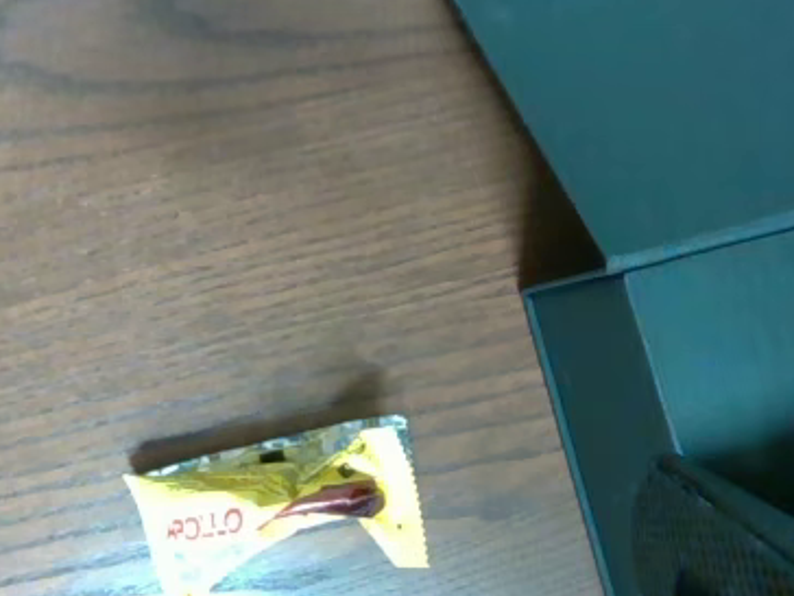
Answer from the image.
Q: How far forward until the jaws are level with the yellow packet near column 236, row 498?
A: 11.4 centimeters.
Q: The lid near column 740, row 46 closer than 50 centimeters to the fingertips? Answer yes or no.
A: Yes.
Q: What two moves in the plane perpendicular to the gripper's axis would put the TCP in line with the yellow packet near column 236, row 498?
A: Left: 2.2 centimeters, then down: 12.2 centimeters.
